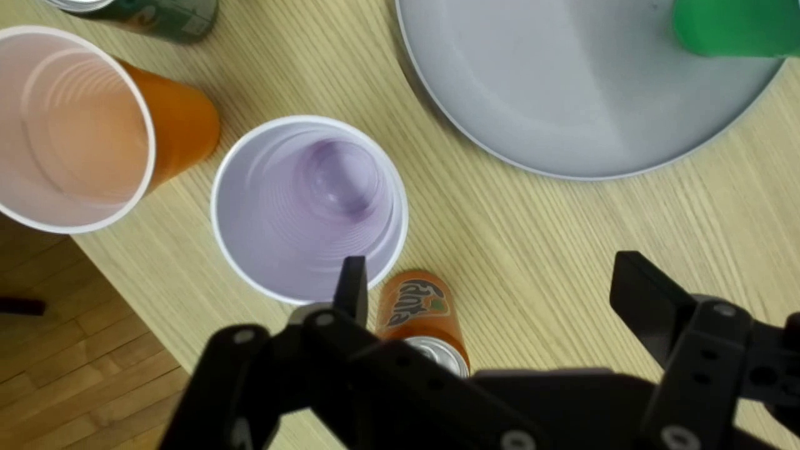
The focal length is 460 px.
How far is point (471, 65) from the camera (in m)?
0.308
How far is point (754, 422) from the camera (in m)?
0.374
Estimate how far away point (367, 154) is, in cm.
32.4
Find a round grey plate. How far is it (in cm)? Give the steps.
Pixel: (530, 87)
Endpoints: (426, 90), (764, 90)
Apparent size = 764 − 426 = 338 px
Actual size ≈ 22.5 cm
Distance = focal length × actual size / apparent size = 460 × 22.5 / 338 = 30.6 cm
